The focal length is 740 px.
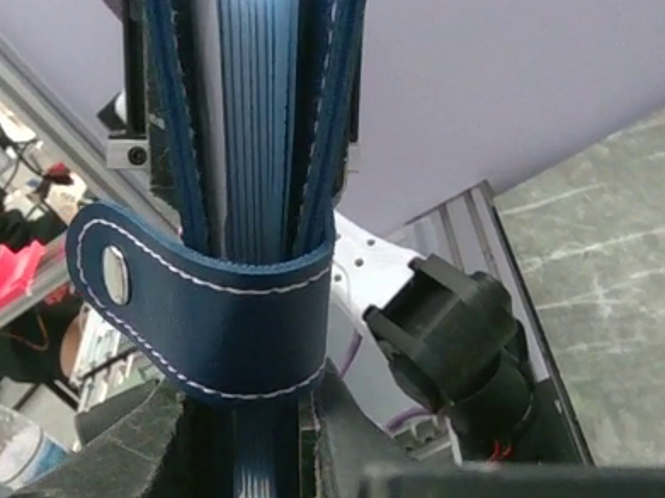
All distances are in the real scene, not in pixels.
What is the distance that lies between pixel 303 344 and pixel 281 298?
1.0 centimetres

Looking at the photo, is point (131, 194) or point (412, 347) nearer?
point (412, 347)

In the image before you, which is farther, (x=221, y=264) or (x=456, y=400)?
(x=456, y=400)

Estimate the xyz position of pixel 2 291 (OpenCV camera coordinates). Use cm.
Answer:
(-60.4, 7.8, 131.5)

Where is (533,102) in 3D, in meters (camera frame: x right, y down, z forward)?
(0.192, -0.140, 0.726)

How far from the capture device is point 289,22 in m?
0.096

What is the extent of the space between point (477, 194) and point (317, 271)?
2.247 ft

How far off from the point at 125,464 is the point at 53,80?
25.64 inches

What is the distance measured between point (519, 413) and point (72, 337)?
0.980 metres

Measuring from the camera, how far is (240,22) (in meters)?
0.094

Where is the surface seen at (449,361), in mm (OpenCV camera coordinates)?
(73, 71, 466)

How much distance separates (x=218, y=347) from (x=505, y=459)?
1.519 ft

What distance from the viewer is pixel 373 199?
0.787 m

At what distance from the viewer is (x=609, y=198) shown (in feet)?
2.189

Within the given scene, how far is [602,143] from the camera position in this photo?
727mm

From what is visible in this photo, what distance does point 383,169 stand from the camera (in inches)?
30.09

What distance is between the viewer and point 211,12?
94mm

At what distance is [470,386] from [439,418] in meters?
0.117

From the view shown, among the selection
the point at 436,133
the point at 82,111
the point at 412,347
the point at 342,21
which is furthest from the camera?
the point at 436,133

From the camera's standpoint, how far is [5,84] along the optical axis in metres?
0.650

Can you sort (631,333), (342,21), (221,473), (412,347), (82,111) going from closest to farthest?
(342,21) < (221,473) < (412,347) < (631,333) < (82,111)

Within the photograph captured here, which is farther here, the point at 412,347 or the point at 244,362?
the point at 412,347

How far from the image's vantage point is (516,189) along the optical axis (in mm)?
753
